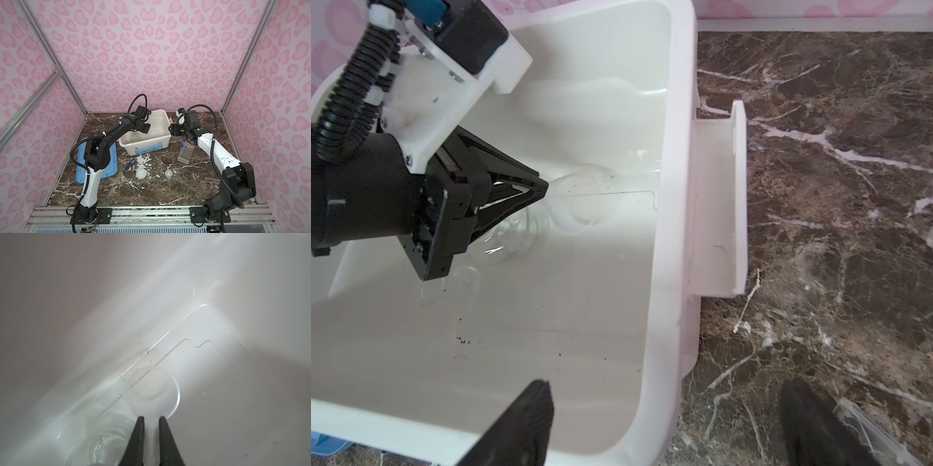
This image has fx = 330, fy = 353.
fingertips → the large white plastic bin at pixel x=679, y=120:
10.9 centimetres
